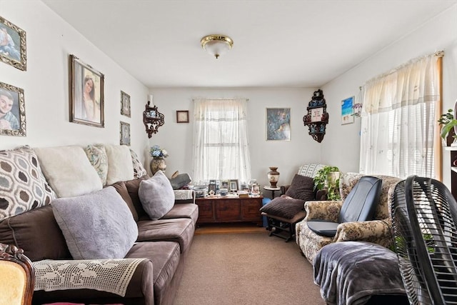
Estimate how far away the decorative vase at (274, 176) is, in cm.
396.3
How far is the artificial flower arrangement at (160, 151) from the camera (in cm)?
376.4
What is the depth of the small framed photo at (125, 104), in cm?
311.1
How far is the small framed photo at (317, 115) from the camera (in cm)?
404.7
